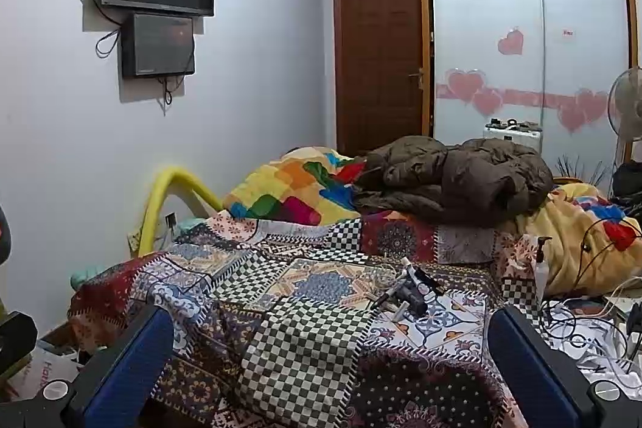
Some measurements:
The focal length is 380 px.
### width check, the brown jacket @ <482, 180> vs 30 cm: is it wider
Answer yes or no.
No.

